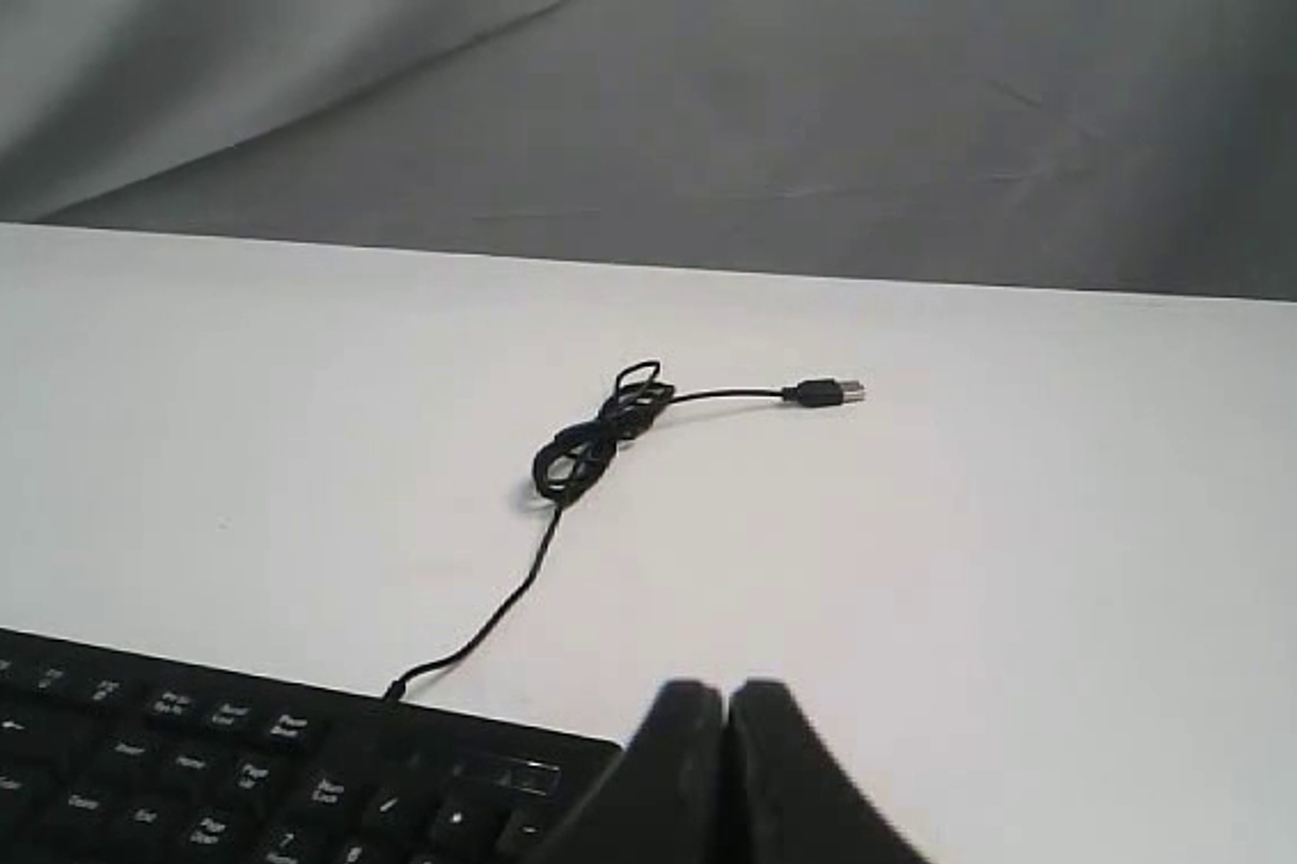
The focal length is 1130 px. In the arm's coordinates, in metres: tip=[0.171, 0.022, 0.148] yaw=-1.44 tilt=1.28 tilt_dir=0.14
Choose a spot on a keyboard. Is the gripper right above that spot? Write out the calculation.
Keyboard: pixel (214, 846)
Where the gripper would land: below the picture
Gap right in the picture: about -0.130 m
Gap up in the picture: about 0.109 m
Picture right, in the arm's axes = (cos(yaw), sin(yaw)) = (cos(-1.44), sin(-1.44)) = (0.130, -0.991)
Picture up, in the arm's axes = (-sin(yaw), cos(yaw)) = (0.991, 0.130)
Move = gap right * picture right + gap up * picture up = -0.130 * (0.130, -0.991) + 0.109 * (0.991, 0.130) = (0.091, 0.143) m
Target = tip + move = (0.171, 0.022) + (0.091, 0.143) = (0.262, 0.165) m
Distance to move = sqrt(0.091^2 + 0.143^2) = 0.169 m
Lined up (within 0.02 m)? 0.169 >= 0.02, so no
